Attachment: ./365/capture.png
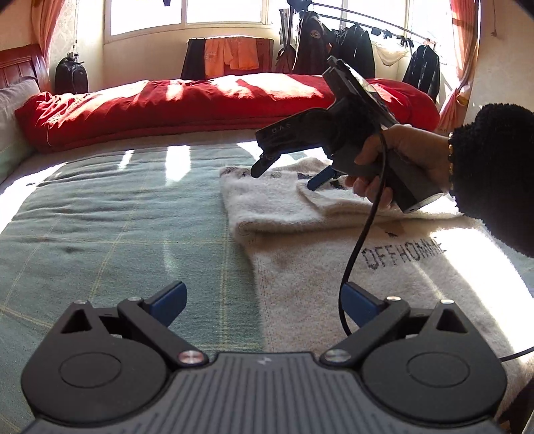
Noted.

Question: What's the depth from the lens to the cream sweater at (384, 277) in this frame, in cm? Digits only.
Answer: 26.9

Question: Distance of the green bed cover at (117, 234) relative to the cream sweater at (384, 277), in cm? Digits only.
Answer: 36.8

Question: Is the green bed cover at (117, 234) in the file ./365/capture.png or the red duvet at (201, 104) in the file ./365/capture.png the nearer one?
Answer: green bed cover

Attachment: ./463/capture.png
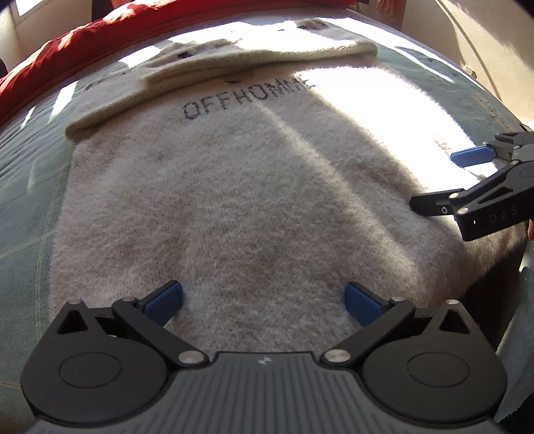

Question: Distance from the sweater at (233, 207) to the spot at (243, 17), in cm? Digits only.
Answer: 69.9

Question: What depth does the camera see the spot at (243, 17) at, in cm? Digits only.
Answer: 53.4

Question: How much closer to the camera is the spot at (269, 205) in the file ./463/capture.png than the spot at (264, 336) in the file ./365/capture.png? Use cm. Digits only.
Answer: 3.6

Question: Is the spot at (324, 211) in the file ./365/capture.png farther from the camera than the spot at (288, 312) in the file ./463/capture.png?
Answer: Yes.

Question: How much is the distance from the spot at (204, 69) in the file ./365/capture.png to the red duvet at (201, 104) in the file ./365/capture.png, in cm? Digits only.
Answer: 109.9

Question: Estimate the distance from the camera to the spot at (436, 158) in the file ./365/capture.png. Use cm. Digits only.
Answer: 18.2

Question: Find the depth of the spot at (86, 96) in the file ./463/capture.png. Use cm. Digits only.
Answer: 27.5

